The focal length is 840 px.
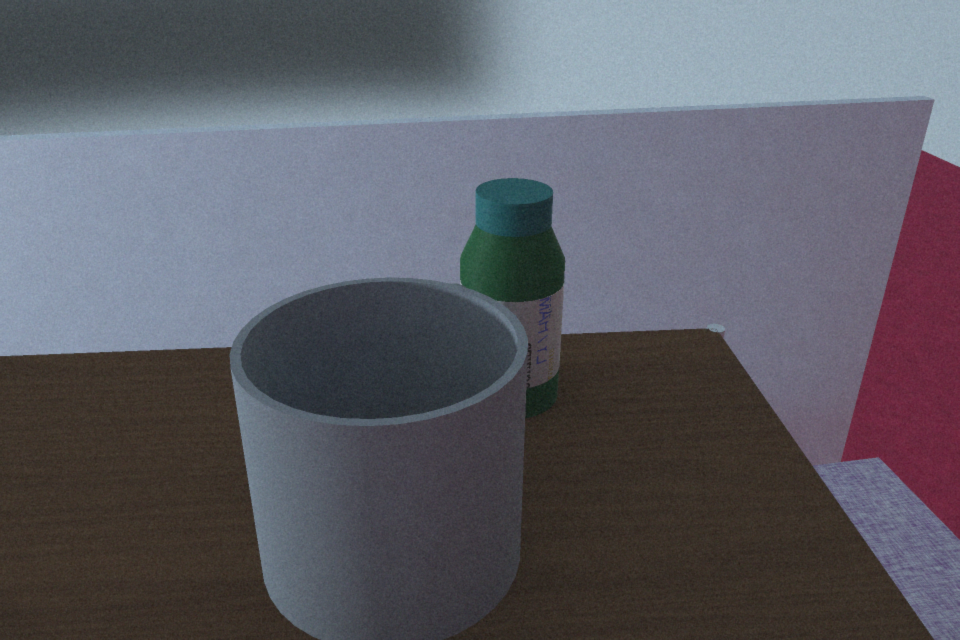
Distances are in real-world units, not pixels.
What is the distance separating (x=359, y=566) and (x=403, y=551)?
0.52 inches

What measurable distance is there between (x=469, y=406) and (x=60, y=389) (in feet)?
0.78

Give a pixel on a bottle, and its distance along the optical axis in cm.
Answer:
(521, 273), 32.0 cm

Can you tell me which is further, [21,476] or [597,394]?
[597,394]

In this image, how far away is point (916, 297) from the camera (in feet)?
12.04

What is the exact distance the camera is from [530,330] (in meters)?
0.33

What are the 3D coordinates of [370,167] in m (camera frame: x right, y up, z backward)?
(-0.129, 0.179, -0.988)

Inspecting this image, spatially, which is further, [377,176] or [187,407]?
[377,176]

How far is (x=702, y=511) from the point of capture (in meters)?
0.30

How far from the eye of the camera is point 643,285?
1135 millimetres

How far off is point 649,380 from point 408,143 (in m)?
0.67

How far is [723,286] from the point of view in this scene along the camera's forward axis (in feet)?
3.80

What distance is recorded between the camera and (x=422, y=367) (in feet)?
0.97

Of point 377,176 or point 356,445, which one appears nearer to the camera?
point 356,445

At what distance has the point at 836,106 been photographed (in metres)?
1.06

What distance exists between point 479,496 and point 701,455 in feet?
0.43

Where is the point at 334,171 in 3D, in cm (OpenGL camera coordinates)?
(-17.0, 17.3, -98.3)

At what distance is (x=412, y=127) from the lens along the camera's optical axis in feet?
3.20
